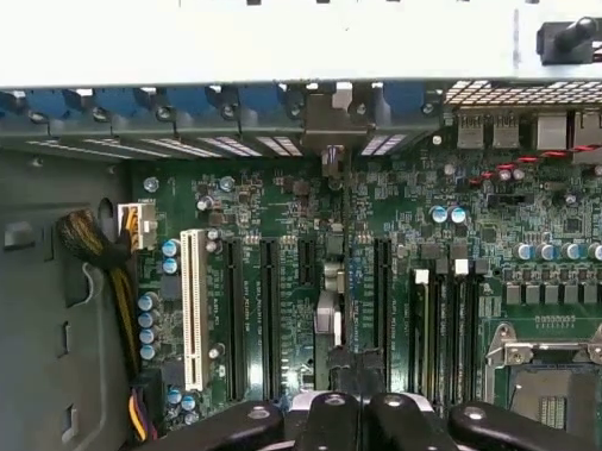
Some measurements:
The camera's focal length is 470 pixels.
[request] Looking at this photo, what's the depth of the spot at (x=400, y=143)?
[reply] 0.187 m
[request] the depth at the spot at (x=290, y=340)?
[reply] 0.259 m
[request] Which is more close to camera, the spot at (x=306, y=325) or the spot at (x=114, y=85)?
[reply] The spot at (x=114, y=85)
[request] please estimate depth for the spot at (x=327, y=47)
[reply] 0.102 m
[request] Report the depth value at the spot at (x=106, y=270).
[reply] 0.240 m
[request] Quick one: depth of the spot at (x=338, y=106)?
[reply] 0.143 m
